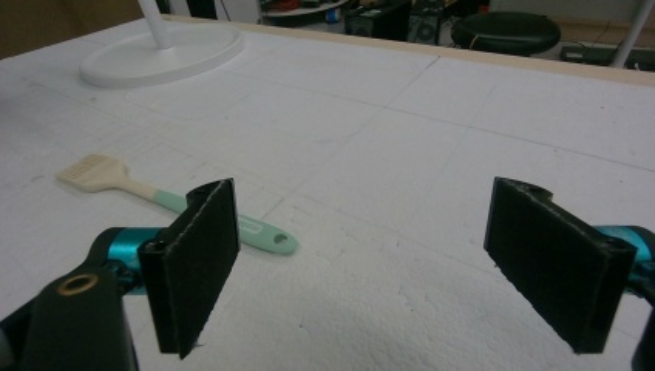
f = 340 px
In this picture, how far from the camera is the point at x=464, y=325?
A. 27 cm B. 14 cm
B

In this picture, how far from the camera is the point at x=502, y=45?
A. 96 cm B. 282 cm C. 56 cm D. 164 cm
A

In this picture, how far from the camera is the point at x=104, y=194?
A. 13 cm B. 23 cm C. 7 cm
B

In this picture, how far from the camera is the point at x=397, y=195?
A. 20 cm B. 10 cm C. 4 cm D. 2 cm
A

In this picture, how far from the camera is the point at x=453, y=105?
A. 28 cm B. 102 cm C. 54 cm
A

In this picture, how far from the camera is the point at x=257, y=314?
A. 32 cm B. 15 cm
B

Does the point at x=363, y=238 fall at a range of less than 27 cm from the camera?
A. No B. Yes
B

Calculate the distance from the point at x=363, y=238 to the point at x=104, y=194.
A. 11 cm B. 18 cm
B

